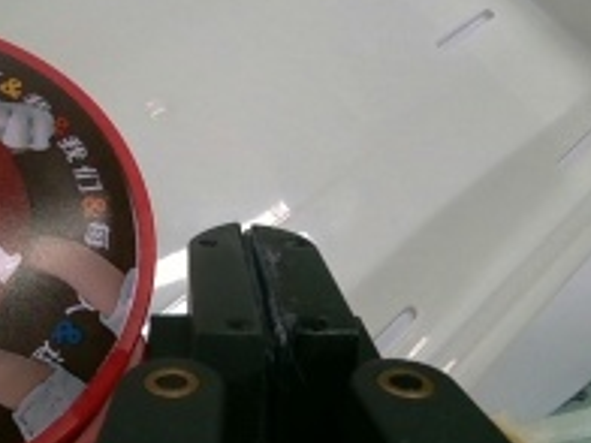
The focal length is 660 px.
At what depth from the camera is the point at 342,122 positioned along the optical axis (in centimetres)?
20.9

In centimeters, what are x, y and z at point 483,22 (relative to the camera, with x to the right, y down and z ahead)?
(6.5, -7.0, 25.3)

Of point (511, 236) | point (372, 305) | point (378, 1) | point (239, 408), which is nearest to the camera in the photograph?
point (239, 408)

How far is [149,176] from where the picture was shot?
6.91 inches

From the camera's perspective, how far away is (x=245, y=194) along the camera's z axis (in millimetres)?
184

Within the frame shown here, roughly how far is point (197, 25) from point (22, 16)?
0.053 meters

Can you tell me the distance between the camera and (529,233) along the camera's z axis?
214mm

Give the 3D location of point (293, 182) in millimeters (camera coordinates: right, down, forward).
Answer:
(-1, -11, 191)

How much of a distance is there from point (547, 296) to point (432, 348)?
37mm

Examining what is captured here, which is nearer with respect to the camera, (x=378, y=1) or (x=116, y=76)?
(x=116, y=76)

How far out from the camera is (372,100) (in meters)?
0.217

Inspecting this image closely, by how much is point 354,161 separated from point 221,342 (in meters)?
0.131

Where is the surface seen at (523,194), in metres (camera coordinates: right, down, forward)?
(0.069, -0.008, 0.220)

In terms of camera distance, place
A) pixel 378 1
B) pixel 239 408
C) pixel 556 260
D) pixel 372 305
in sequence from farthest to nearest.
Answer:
pixel 378 1 > pixel 372 305 > pixel 556 260 > pixel 239 408

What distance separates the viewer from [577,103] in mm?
249

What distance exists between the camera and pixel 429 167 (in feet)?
0.696

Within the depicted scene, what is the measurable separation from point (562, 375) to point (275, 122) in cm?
10.8

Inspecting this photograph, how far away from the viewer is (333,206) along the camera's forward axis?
192 millimetres

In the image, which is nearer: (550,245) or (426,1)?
(550,245)

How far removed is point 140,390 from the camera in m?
0.067

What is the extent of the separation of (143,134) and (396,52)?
9.5 cm

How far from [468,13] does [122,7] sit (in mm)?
125

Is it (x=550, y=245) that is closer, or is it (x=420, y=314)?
(x=420, y=314)
